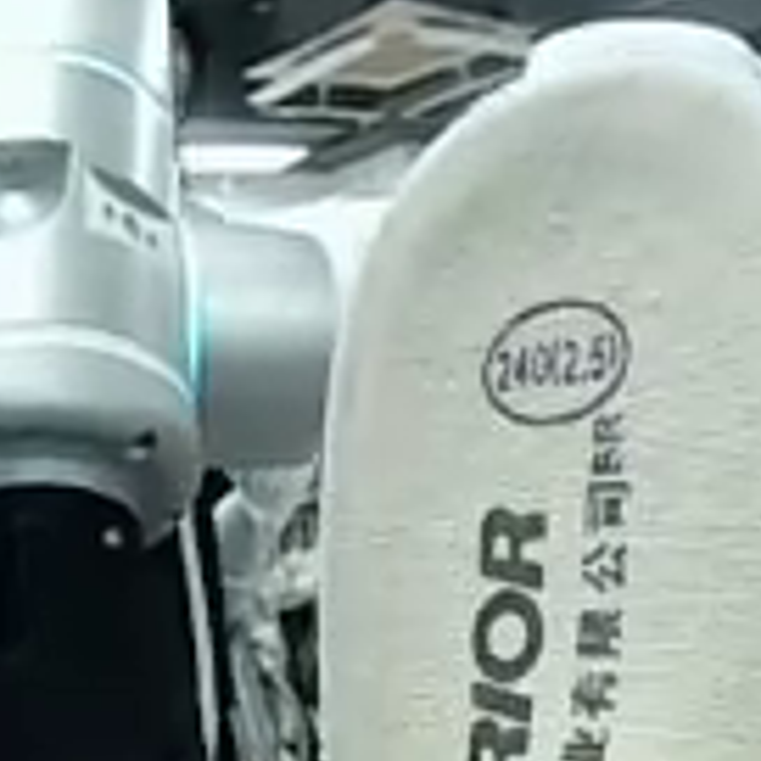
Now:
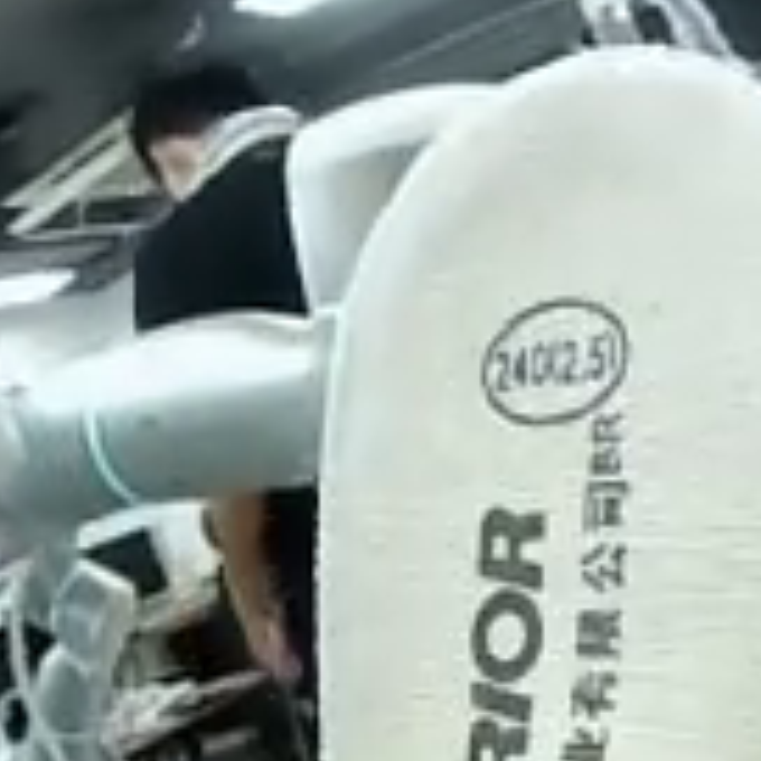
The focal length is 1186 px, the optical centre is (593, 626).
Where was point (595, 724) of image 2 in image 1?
moved
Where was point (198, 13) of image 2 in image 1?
out of view
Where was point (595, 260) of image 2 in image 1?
moved
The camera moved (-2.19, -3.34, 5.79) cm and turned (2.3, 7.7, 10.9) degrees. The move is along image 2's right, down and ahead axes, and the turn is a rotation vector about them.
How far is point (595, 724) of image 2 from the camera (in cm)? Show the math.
Match in image 1: it moved, so can't triangulate
Depth by eye ≈ 12.1 cm
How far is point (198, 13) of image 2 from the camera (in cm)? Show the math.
Match in image 1: out of view, so can't triangulate
Depth by eye ≈ 426.5 cm
